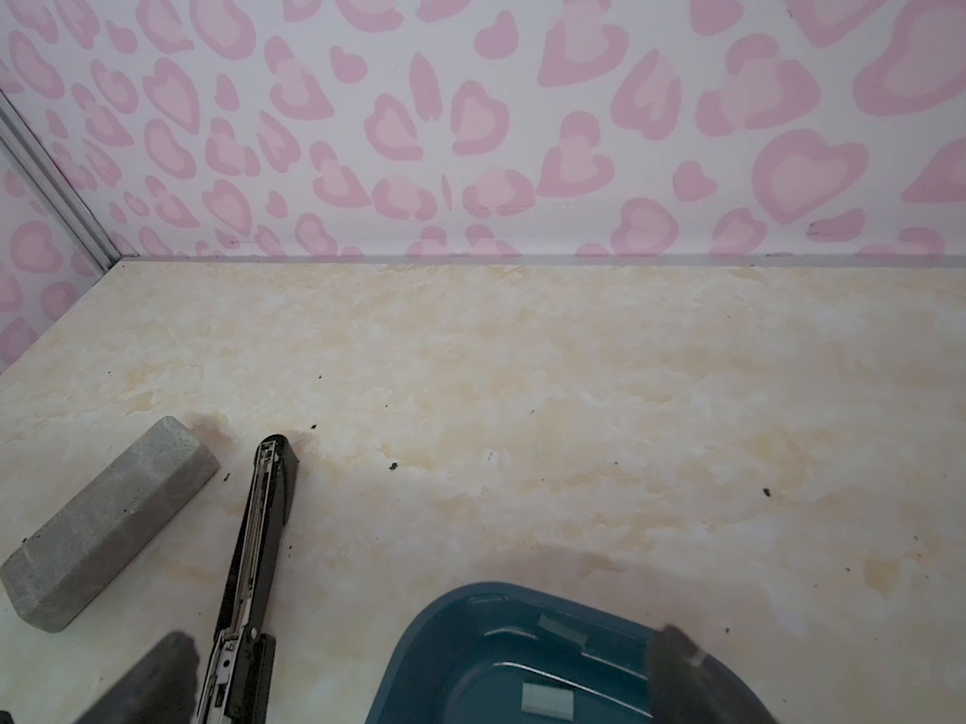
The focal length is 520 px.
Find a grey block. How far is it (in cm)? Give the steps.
Pixel: (96, 532)
Endpoints: (75, 494), (135, 554)
Apparent span = √((135 - 75)² + (554 - 494)²) = 85 px
Physical span ≈ 6.9 cm
Depth = focal length × physical span / apparent span = 520 × 6.9 / 85 = 42.2 cm
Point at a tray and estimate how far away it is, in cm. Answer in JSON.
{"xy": [495, 635], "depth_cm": 27.1}
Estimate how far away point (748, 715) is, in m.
0.069
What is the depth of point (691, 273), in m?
0.445
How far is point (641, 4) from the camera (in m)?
0.372
